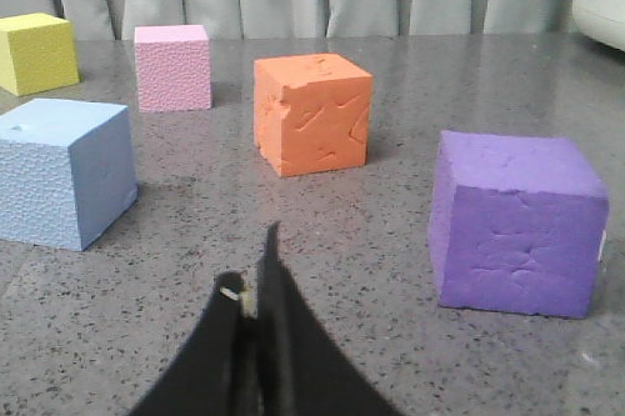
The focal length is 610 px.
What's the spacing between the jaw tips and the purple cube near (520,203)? 6.5 inches
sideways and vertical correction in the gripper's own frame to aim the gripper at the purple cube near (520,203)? right: 4.1 inches; down: 1.4 inches
